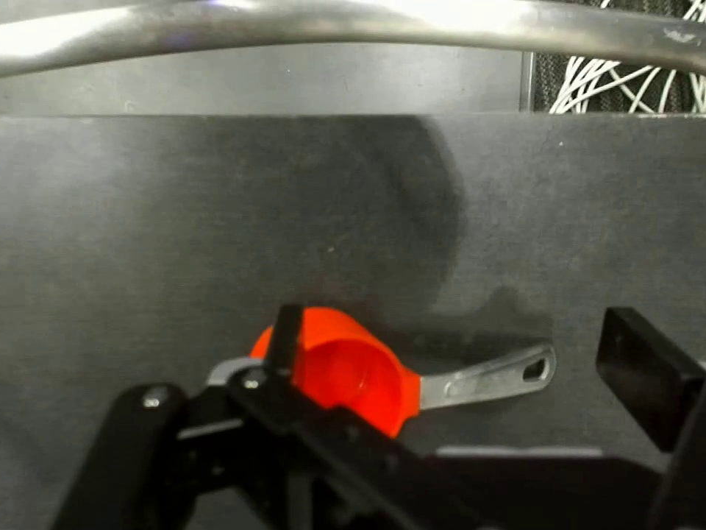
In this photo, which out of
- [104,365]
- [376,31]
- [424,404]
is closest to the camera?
[424,404]

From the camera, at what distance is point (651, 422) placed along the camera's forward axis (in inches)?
5.24

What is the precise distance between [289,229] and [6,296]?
4.41 inches

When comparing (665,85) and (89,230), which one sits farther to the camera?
(665,85)

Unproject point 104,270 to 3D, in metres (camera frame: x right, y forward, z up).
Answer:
(-0.095, 0.207, -0.002)

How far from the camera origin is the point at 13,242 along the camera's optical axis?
20.4cm

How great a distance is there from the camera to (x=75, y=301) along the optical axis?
0.689 feet

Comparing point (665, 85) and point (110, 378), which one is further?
point (665, 85)

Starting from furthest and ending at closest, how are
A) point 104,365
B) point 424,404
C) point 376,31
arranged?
1. point 376,31
2. point 104,365
3. point 424,404

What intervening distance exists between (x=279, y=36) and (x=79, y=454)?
213 mm

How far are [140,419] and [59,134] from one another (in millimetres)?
139

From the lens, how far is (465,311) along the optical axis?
21.5 centimetres

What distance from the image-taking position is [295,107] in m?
1.00

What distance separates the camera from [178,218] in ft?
0.67

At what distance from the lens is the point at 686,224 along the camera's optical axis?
0.21 metres

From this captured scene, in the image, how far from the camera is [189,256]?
0.21 meters

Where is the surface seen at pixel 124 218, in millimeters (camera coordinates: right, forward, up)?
(-85, 203, 17)

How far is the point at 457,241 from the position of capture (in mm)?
208

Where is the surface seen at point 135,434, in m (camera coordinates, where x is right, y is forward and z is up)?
(-0.038, 0.095, -0.030)

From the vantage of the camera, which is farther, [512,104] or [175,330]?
[512,104]

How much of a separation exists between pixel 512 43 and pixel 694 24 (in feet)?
0.29

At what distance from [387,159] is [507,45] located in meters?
0.12

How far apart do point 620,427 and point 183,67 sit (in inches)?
37.87
